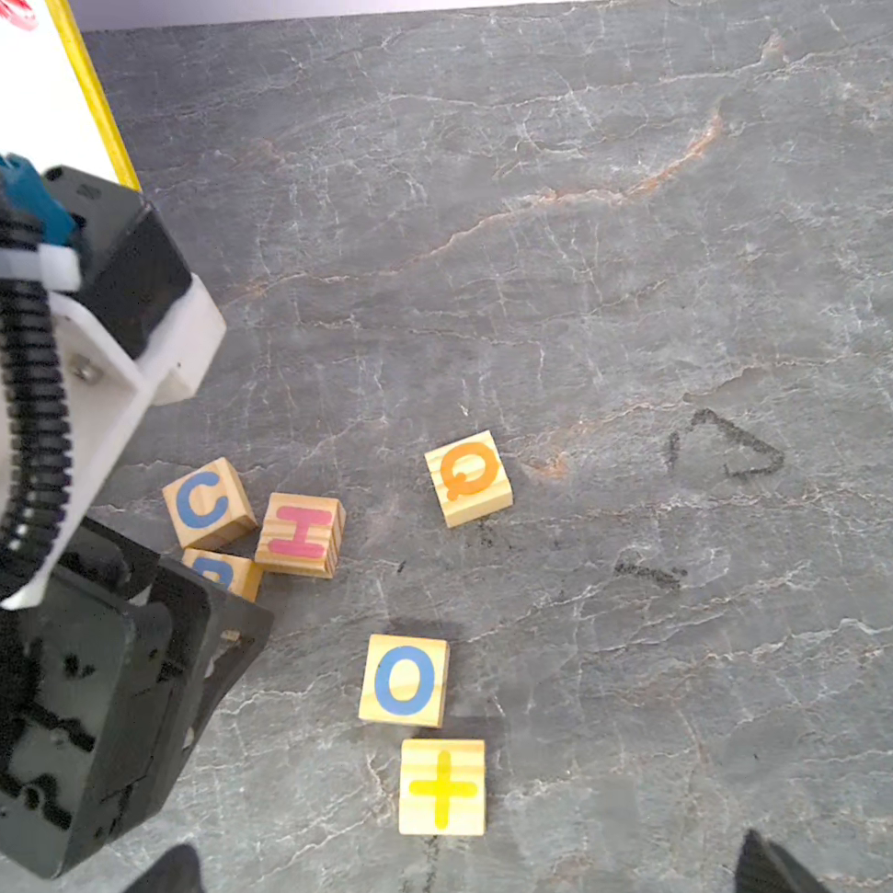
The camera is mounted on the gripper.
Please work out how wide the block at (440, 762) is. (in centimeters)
3.0
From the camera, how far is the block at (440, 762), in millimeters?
220
